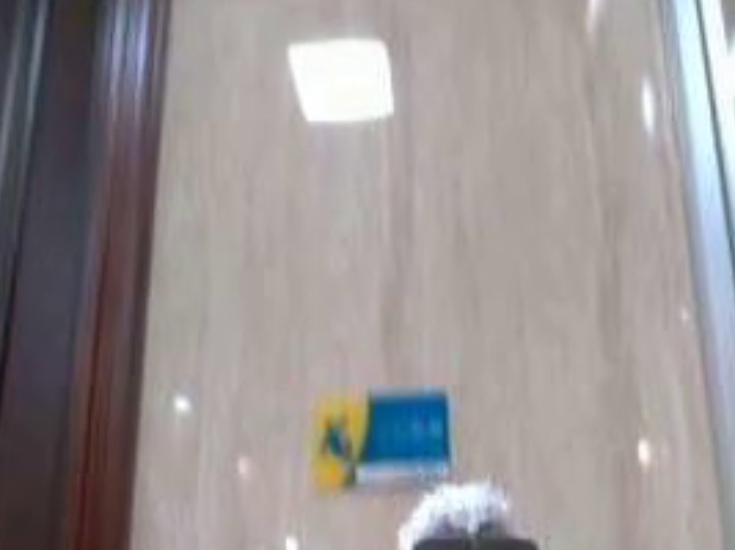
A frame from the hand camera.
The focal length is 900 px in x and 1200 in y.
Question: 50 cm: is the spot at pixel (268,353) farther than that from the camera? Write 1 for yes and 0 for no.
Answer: 1

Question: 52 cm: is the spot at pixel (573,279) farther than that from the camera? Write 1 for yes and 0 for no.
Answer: 1

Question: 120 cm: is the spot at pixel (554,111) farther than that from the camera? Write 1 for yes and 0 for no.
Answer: 0

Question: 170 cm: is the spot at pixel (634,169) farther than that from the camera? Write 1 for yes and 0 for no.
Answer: 0

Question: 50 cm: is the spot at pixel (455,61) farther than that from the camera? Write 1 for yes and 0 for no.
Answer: 1

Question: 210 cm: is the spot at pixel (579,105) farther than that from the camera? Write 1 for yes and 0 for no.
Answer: 0

